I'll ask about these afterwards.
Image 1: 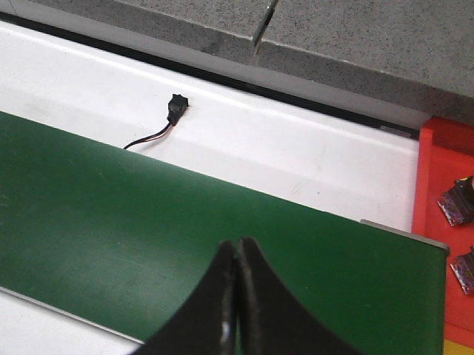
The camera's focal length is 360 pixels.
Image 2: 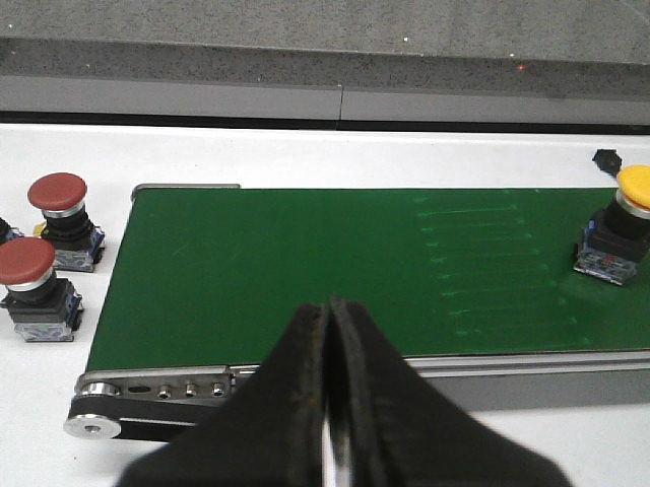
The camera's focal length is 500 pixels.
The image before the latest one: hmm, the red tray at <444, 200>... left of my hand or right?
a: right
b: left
a
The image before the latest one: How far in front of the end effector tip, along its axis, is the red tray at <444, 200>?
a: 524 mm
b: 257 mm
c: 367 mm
b
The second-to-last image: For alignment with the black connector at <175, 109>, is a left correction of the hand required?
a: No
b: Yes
b
